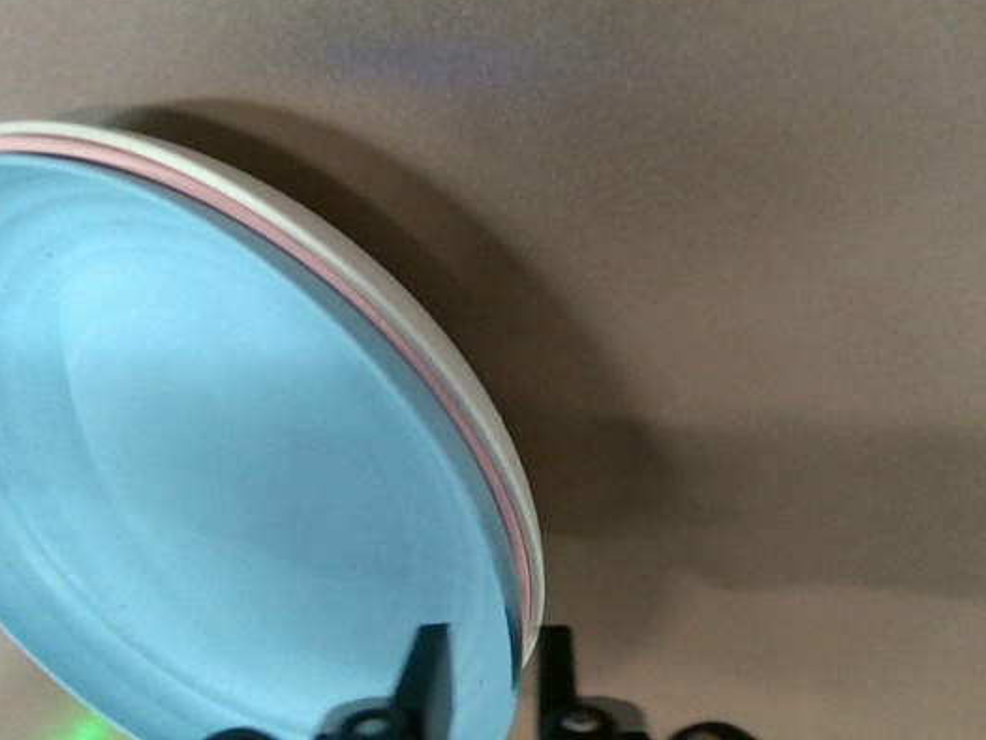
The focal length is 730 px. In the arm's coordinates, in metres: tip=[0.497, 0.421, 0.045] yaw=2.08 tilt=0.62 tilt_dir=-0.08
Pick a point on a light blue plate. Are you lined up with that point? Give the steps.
Light blue plate: pixel (209, 498)
Spot straight below the gripper: (555, 538)
Error right in the image ≈ -0.099 m
Error up in the image ≈ -0.002 m
Image right, in the arm's axes = (cos(yaw), sin(yaw)) = (cos(2.08), sin(2.08)) = (-0.487, 0.873)
Image up, in the arm's axes = (-sin(yaw), cos(yaw)) = (-0.873, -0.487)
Move = error right · image right + error up · image up = -0.099 · (-0.487, 0.873) + (-0.002) · (-0.873, -0.487) = (0.050, -0.085) m
New position = tip + move = (0.497, 0.421) + (0.050, -0.085) = (0.547, 0.336) m
Length of the move = √(0.050² + (-0.085)²) = 0.099 m
Lined up (within 0.02 m)? 0.099 ≥ 0.02, so no
